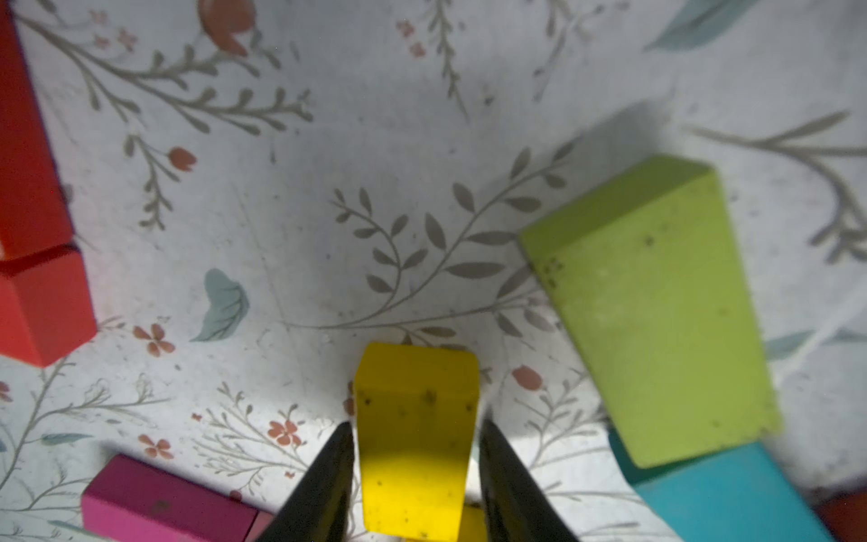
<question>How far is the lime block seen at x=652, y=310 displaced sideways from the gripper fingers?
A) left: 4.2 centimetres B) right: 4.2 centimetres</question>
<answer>B) right: 4.2 centimetres</answer>
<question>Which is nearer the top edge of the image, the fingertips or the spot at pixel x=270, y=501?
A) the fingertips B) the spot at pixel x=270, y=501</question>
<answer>A) the fingertips</answer>
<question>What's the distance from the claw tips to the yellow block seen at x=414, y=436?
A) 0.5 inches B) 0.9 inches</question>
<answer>B) 0.9 inches</answer>
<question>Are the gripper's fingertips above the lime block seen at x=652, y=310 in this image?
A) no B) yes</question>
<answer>A) no</answer>
